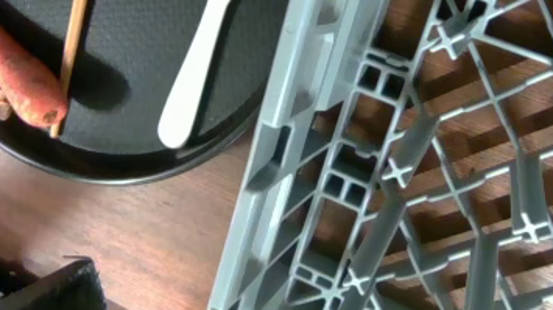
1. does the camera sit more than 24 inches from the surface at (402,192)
No
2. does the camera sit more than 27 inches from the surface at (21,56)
No
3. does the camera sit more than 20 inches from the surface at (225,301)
No
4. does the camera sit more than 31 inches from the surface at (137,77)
No
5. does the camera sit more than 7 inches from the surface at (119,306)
Yes
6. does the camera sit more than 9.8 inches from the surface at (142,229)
Yes
